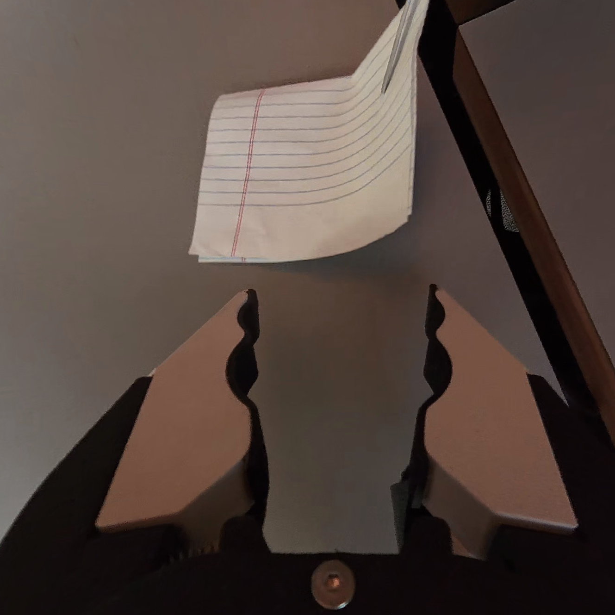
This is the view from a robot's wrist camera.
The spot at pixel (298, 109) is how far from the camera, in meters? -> The spot at pixel (298, 109) sits about 0.195 meters away.
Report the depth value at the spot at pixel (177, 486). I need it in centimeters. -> The spot at pixel (177, 486) sits about 6.8 centimeters away.
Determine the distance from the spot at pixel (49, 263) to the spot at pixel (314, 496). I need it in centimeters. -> approx 19.3 centimeters
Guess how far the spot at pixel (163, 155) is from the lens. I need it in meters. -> Somewhere near 0.216 meters.
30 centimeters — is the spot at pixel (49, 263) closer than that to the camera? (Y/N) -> Y.
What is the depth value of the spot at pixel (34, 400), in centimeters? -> 21.4 centimeters or so.
